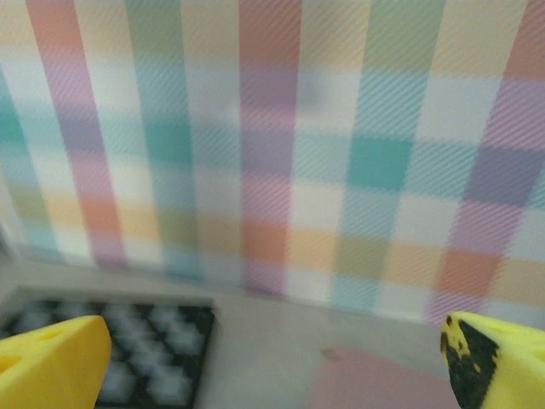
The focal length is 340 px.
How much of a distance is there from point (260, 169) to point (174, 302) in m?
0.276

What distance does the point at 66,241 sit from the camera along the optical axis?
74.9cm

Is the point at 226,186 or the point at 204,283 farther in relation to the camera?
the point at 204,283

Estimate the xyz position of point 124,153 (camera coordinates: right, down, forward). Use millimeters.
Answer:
(-262, -95, 608)

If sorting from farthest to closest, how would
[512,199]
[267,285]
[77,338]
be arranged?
[267,285]
[512,199]
[77,338]

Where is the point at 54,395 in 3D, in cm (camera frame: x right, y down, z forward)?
(-4.7, 4.1, 7.2)

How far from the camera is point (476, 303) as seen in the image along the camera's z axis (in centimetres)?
58.0

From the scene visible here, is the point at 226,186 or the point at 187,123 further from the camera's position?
the point at 226,186

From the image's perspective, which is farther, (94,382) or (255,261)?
(255,261)

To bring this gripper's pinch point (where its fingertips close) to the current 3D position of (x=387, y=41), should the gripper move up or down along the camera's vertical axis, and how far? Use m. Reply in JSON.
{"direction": "up", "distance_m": 0.250}

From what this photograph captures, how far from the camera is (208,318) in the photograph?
1.826 ft

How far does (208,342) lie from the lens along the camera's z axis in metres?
0.526

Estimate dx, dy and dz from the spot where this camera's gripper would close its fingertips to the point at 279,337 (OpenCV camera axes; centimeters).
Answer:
(1.8, 19.3, 48.3)

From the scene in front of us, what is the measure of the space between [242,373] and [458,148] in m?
0.464

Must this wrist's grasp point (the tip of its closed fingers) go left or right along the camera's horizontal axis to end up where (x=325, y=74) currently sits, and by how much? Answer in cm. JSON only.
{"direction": "right", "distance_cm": 7.9}

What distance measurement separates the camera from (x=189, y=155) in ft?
1.900

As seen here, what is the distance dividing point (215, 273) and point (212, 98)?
347 mm

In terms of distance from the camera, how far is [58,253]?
0.767 metres

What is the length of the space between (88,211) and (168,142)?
0.860 ft

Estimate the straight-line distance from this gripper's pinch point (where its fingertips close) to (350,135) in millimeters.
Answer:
448

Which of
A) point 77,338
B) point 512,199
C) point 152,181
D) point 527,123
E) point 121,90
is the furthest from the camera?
point 152,181

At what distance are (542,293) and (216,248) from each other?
1.855 ft

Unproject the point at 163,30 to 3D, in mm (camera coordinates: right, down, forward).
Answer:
(-156, -260, 493)

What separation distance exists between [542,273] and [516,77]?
316mm

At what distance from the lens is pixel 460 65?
42.9 centimetres

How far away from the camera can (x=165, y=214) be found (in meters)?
0.649

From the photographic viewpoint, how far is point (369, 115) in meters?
0.482
